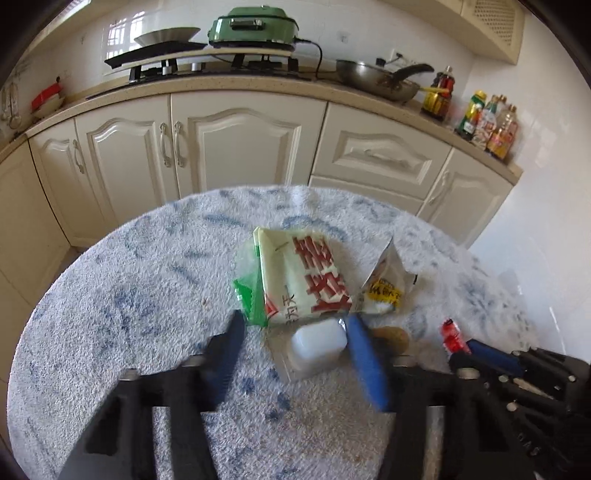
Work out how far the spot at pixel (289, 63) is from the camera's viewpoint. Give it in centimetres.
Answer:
~56.7 cm.
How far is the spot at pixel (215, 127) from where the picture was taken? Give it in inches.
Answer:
~18.6 in.
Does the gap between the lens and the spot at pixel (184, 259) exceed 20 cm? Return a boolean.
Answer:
False
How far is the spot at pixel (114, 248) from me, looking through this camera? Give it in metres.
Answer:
~0.137 m.
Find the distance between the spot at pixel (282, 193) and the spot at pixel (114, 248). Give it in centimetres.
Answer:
~15.4 cm.
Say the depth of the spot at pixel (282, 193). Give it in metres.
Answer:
~0.209 m.
